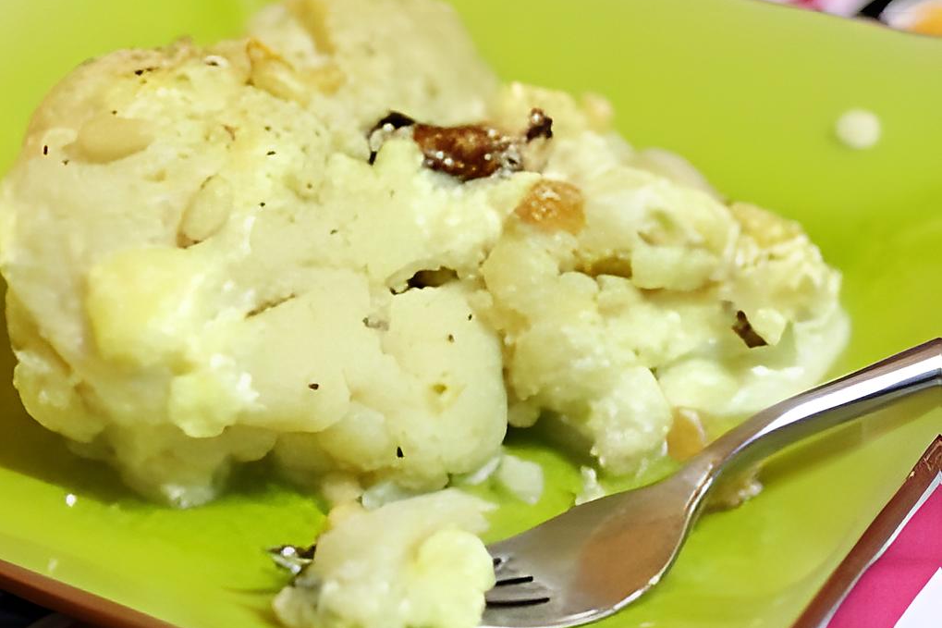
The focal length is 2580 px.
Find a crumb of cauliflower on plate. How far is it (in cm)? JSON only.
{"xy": [396, 579], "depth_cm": 33.1}
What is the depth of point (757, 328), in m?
0.38
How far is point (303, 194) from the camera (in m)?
0.37
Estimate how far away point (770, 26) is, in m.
0.43
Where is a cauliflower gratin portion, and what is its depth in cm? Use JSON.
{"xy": [377, 287], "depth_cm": 37.1}
